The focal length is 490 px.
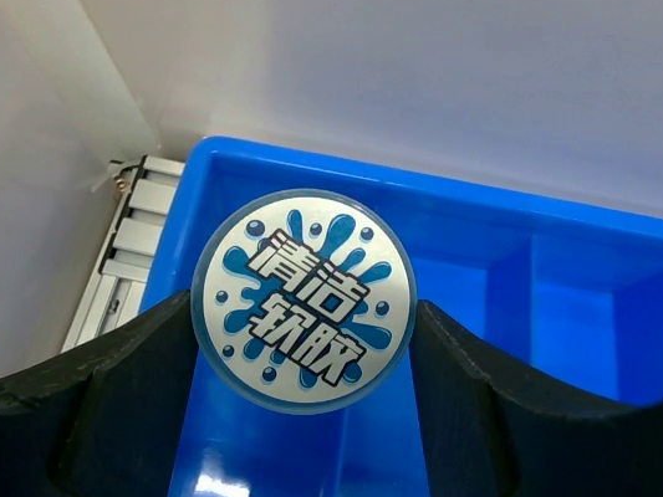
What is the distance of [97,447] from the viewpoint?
3.14 inches

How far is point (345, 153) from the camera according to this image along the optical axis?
1.023ft

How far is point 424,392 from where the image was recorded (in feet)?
0.387

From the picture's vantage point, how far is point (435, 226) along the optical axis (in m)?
0.259

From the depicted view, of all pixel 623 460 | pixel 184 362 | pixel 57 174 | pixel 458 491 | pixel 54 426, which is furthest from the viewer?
pixel 57 174

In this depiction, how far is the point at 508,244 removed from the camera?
0.865ft

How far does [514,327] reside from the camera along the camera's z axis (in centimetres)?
25.1

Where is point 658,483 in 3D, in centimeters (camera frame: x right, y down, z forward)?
(2.8, 2.0, 4.1)

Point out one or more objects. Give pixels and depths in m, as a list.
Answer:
- round blue case (304, 301): 0.137 m
- blue tray (484, 205): 0.232 m

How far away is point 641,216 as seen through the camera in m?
0.237

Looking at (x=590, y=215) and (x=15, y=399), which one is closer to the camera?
(x=15, y=399)

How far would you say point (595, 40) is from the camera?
195mm

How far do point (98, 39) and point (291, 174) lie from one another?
130 millimetres

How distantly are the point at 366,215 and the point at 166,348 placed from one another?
0.064 m

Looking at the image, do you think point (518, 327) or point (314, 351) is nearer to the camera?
point (314, 351)

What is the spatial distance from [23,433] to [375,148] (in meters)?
0.263

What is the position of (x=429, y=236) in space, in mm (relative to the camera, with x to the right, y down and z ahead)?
(54, -6, 270)

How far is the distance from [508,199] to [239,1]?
152mm
